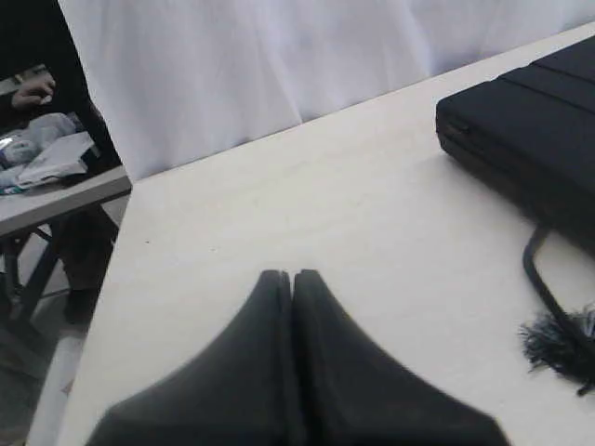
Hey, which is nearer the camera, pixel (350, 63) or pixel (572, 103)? Pixel (572, 103).
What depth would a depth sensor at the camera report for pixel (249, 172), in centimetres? 60 centimetres.
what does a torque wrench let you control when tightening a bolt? how much turning force is applied
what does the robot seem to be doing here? maybe reaching over a table, but it's unclear
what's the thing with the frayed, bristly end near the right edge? it looks like a dark cord or handle ending in a frayed tuft, maybe a small brush.
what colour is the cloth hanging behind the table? the cloth is white.
